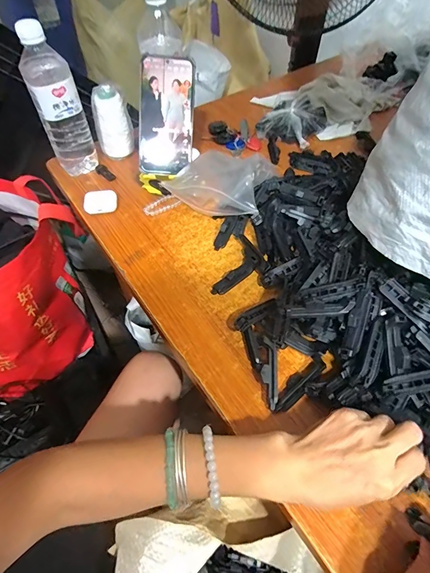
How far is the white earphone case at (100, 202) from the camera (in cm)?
53.4
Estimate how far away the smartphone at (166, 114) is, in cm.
52.2
